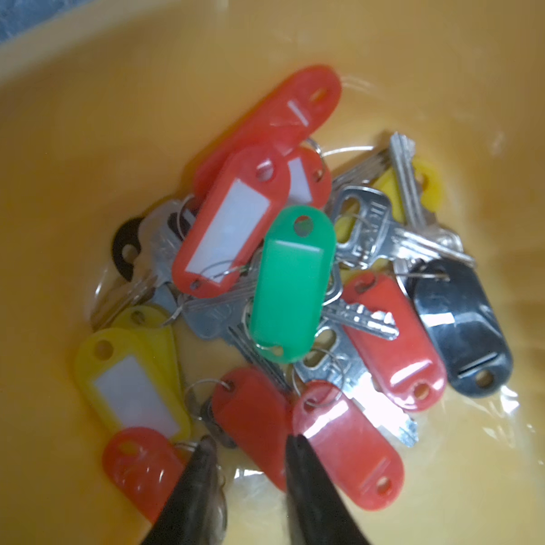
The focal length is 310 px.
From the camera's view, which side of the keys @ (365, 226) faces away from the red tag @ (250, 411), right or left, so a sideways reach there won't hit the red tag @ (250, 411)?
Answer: right
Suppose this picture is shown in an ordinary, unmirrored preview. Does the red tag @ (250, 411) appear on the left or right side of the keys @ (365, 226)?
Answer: left
